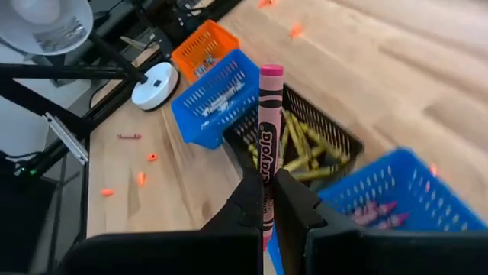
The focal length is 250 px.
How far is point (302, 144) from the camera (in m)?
0.321
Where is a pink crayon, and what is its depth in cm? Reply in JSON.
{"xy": [271, 76], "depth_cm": 8.5}
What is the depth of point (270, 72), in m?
0.085
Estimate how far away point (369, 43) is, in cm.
36.1
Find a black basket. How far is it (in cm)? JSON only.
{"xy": [241, 133], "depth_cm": 35.1}
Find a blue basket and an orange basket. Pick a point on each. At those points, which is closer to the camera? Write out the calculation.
Blue basket: at (219, 98), depth ≈ 45.3 cm
Orange basket: at (210, 42), depth ≈ 54.3 cm
Compare the depths: 45.3 < 54.3
Answer: blue basket
